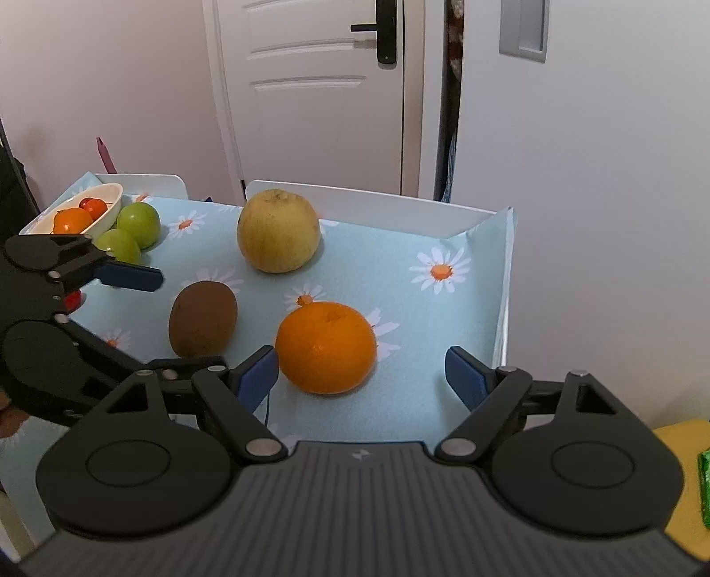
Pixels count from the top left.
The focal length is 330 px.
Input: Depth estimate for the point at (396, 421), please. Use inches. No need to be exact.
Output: It's about 7 inches away.
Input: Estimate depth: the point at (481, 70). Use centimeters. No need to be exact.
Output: Somewhere near 26 centimeters.
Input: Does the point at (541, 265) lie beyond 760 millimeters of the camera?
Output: No
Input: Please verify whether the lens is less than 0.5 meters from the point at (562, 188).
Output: Yes
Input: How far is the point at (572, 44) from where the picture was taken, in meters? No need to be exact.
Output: Roughly 0.20 meters.
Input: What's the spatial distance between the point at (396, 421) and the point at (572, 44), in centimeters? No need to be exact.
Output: Straight line: 35 centimeters.
